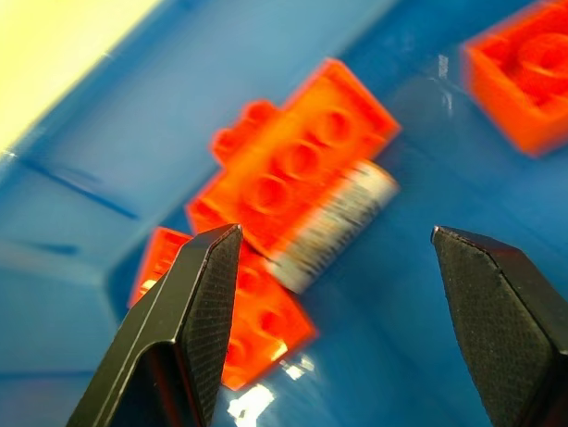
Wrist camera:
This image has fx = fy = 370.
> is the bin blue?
yes, the bin is blue.
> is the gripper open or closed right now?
open
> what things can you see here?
a few orange-red toy bricks and a small pale cylinder with printing on it in a blue bin, plus the gripper's two dark fingers.
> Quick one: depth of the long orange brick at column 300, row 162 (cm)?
12.6cm.
